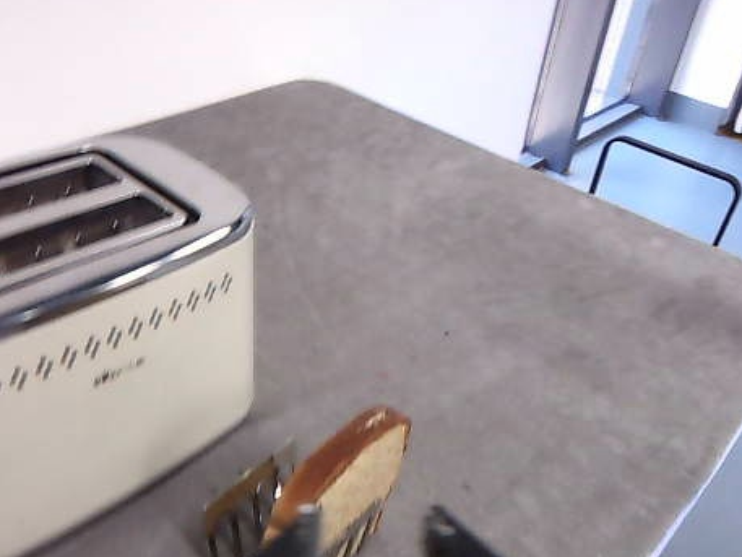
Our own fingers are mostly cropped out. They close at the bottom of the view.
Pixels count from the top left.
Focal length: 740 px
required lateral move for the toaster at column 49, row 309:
Left.
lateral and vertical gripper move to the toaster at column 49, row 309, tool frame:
Left 16.0 cm, down 2.2 cm.
